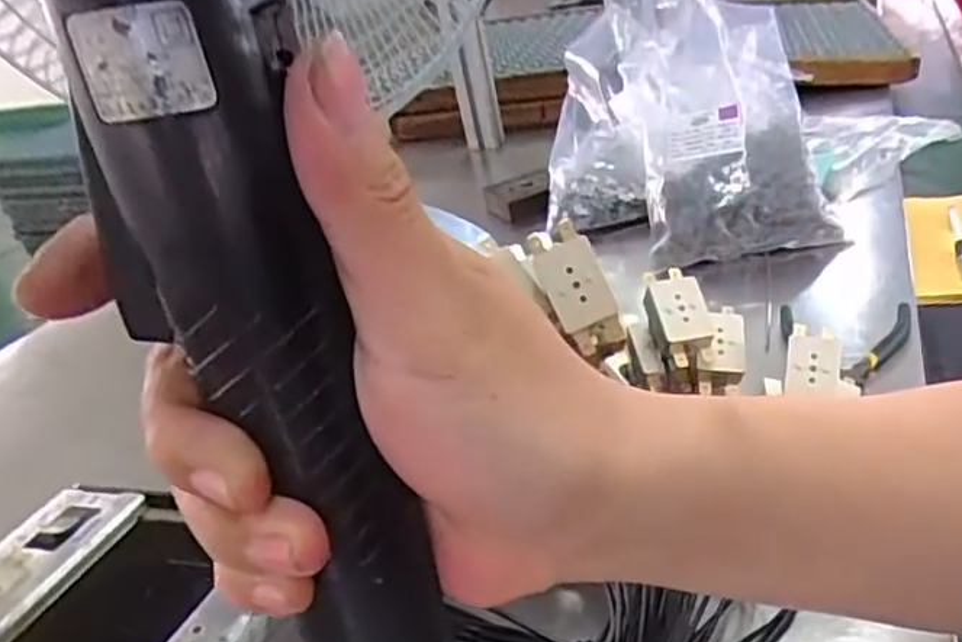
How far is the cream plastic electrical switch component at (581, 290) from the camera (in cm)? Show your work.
Endpoints: (540, 232), (600, 361)
Physical size ≈ 6.4 cm
Size in the image = sqrt((600 - 540)^2 + (361 - 232)^2) = 142 px
Focal length ≈ 820 px
Depth = focal length * physical size / size in the image = 820 * 6.4 / 142 = 37.0 cm
